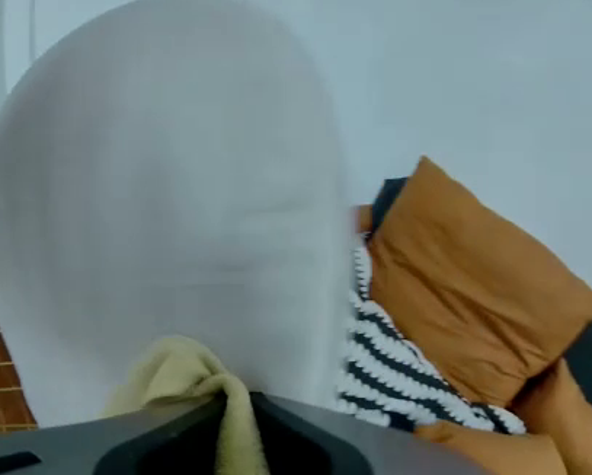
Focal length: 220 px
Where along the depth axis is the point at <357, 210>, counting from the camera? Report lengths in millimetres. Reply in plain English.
675 mm or so.
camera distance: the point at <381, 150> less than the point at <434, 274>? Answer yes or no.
No.
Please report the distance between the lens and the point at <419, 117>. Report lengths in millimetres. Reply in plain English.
Roughly 626 mm from the viewpoint.
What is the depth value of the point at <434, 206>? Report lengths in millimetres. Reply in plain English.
Roughly 479 mm.
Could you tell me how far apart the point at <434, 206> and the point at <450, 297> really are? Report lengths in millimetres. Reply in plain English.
198 mm or so.
